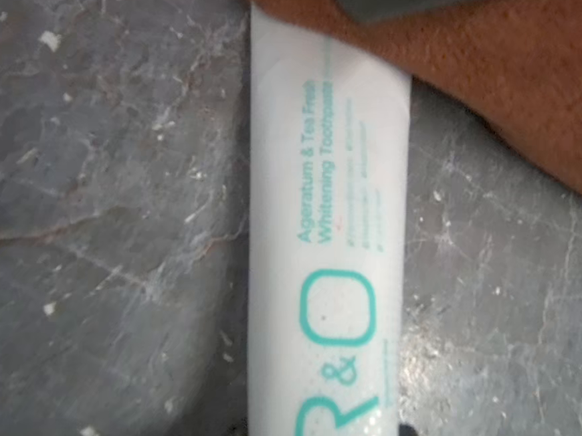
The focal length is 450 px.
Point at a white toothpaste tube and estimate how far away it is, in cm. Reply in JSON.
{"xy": [328, 95], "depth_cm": 10.2}
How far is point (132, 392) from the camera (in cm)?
9.5
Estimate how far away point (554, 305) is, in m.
0.135
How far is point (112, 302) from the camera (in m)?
0.098
